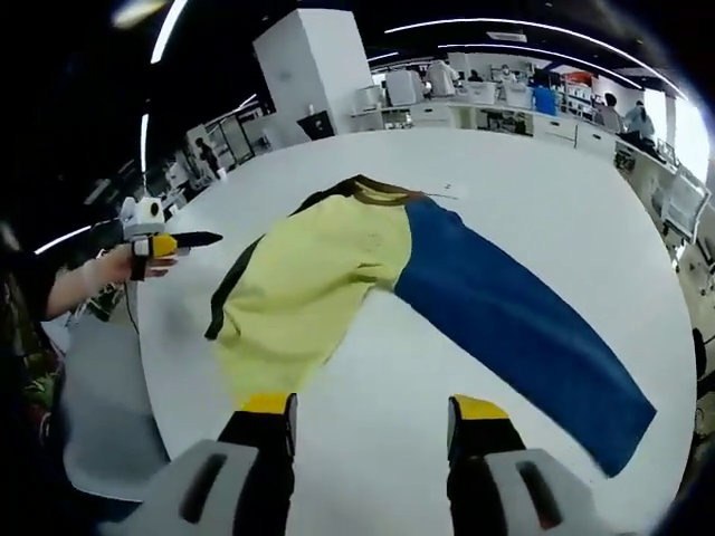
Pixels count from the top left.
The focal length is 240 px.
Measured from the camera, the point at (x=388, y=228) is 0.319 metres away.
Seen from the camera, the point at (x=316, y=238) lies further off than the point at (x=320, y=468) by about 0.206 metres.
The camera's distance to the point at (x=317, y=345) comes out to 0.217 metres.
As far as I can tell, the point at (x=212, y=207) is 0.767 metres from the camera.
